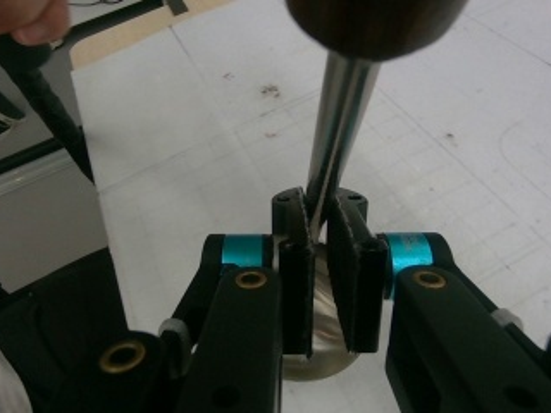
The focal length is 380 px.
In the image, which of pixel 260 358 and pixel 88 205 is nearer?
pixel 260 358

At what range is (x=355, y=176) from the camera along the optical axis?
0.271 metres

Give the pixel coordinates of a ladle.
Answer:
(341, 104)

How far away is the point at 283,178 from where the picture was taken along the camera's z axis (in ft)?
0.922

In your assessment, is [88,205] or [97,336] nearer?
[97,336]

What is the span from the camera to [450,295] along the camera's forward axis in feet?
0.208

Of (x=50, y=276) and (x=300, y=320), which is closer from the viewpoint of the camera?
(x=300, y=320)

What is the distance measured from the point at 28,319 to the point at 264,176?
24.3cm

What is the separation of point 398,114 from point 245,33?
201mm

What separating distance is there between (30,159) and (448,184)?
151.2 cm

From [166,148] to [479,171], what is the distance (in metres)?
0.243

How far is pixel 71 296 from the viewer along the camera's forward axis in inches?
13.12

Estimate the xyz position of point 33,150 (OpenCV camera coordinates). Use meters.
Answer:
(-0.888, -0.205, 1.367)

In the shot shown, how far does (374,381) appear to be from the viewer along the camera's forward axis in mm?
195

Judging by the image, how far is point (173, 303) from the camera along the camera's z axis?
0.782ft

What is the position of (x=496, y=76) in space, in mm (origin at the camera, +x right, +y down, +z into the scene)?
(181, -107, 304)

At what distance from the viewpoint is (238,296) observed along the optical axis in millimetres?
64

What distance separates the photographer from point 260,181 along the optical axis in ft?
0.926
